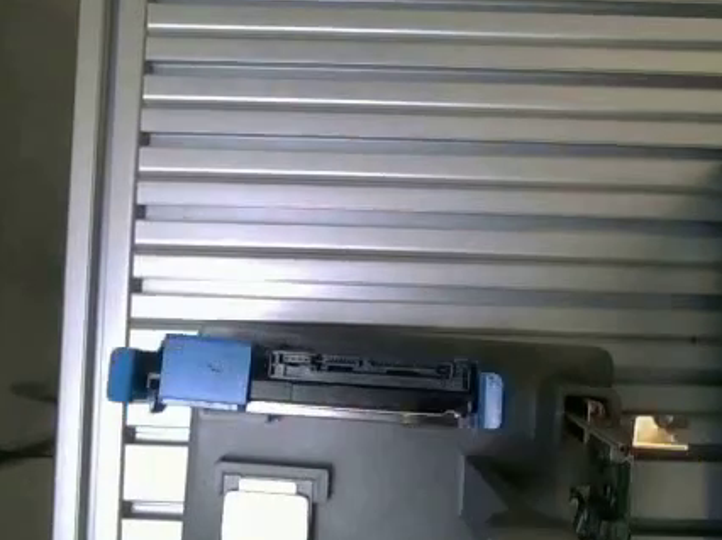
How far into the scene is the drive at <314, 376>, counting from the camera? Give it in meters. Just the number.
0.196
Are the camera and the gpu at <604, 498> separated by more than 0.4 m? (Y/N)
N
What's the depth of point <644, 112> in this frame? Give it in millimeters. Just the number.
359
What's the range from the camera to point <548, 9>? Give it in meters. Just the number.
0.368
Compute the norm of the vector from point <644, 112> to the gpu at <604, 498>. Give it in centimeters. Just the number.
20.4
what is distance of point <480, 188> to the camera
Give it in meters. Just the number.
0.358
